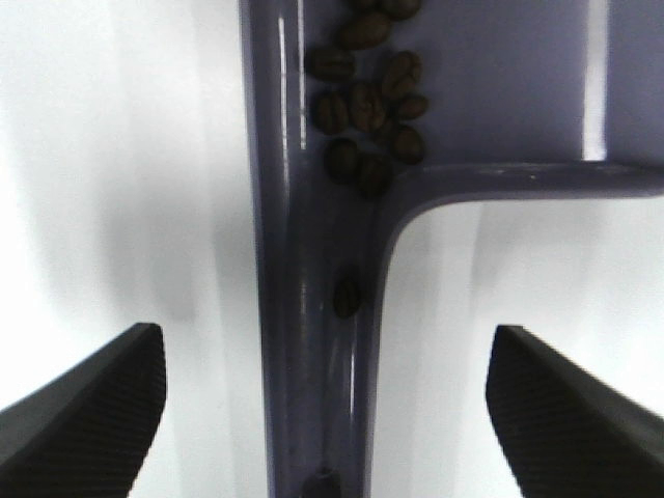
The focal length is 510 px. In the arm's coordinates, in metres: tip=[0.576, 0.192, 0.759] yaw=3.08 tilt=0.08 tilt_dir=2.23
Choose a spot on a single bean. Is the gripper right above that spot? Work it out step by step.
Single bean: at (348, 296)
Going straight down, the gripper lands at: (319, 255)
Gap right in the picture ~ 0.010 m
Gap up in the picture ~ -0.014 m
Picture right, in the arm's axes = (cos(yaw), sin(yaw)) = (cos(3.08), sin(3.08)) = (-0.998, 0.062)
Picture up, in the arm's axes = (-sin(yaw), cos(yaw)) = (-0.062, -0.998)
Move = gap right * picture right + gap up * picture up = 0.010 * (-0.998, 0.062) + (-0.014) * (-0.062, -0.998) = (-0.009, 0.015) m
New position = tip + move = (0.576, 0.192) + (-0.009, 0.015) = (0.567, 0.207) m
Distance to move = sqrt((-0.009)**2 + 0.015**2) = 0.017 m
Lined up (within 0.02 m)? 0.017 < 0.02, so yes
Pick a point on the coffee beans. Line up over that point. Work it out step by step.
Coffee beans: at (369, 99)
Going straight down, the gripper lands at: (319, 255)
Gap right in the picture ~ 0.014 m
Gap up in the picture ~ 0.051 m
Picture right, in the arm's axes = (cos(yaw), sin(yaw)) = (cos(3.08), sin(3.08)) = (-0.998, 0.062)
Picture up, in the arm's axes = (-sin(yaw), cos(yaw)) = (-0.062, -0.998)
Move = gap right * picture right + gap up * picture up = 0.014 * (-0.998, 0.062) + 0.051 * (-0.062, -0.998) = (-0.017, -0.050) m
New position = tip + move = (0.576, 0.192) + (-0.017, -0.050) = (0.559, 0.142) m
Distance to move = sqrt((-0.017)**2 + (-0.050)**2) = 0.053 m
Lined up before moving (within 0.02 m)? 0.053 >= 0.02, so no
